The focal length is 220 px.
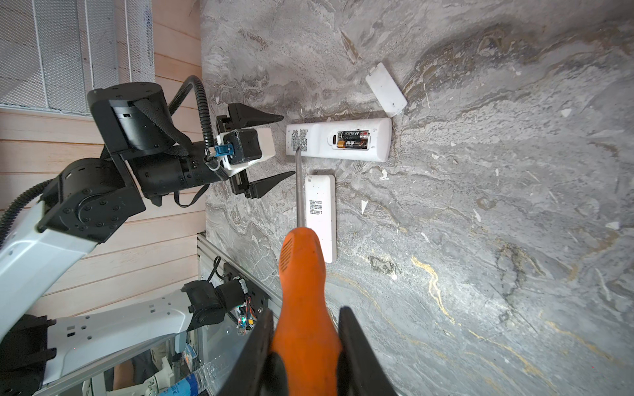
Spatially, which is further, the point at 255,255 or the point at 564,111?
the point at 255,255

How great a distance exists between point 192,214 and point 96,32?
1.612 ft

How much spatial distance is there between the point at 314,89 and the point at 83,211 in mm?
326

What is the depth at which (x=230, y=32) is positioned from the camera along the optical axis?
51.1cm

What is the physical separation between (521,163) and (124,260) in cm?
87.2

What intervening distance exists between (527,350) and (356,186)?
0.740ft

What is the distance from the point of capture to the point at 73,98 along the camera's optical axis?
49.1 cm

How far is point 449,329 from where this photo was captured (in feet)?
0.812

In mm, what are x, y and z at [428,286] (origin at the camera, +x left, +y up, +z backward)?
(-147, -101, -259)

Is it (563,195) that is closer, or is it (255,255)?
(563,195)

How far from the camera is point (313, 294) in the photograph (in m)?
0.084

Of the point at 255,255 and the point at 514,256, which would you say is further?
the point at 255,255

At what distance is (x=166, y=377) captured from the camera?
1.142 m

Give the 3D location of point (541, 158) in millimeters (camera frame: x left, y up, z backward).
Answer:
(-202, 28, -186)

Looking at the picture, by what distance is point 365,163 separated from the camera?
303 millimetres

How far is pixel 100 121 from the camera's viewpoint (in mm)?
221

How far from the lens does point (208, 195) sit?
0.684 metres
